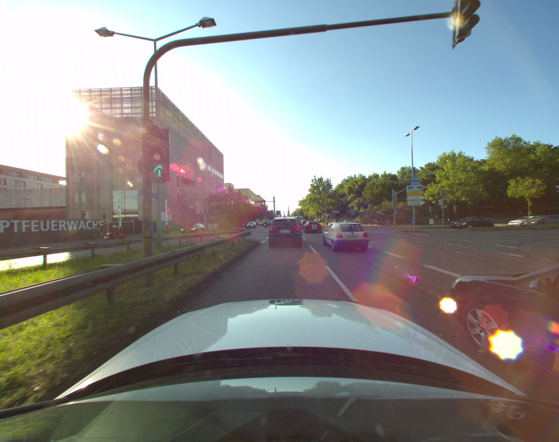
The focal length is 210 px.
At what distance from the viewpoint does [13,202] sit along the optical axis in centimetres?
3960

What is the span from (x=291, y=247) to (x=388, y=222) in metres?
33.5

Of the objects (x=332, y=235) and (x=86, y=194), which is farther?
(x=86, y=194)

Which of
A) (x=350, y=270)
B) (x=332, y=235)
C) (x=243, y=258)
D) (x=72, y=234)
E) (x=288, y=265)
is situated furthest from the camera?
(x=72, y=234)

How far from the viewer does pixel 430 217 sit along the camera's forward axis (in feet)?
138

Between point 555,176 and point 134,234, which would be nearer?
point 134,234

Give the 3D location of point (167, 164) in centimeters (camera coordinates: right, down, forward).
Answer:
(-254, -120, 461)

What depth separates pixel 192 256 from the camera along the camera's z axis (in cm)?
549

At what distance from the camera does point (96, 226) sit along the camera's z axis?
25.9 m

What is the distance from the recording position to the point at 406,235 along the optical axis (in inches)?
671

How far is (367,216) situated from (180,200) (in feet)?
142

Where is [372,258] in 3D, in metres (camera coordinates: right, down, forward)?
(3.50, 1.52, 8.24)

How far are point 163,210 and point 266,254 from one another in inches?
1484

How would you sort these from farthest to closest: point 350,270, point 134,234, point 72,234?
point 134,234 → point 72,234 → point 350,270

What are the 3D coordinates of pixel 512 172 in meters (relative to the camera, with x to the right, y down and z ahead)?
(44.20, -8.92, 40.31)

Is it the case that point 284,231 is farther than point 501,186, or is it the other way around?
point 501,186

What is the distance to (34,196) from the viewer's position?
1558 inches

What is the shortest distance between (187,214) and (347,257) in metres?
48.7

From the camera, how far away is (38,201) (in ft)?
130

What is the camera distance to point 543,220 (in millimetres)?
24429

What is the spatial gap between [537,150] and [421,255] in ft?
218

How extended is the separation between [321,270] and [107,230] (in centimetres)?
2645

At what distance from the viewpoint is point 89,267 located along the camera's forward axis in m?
6.22
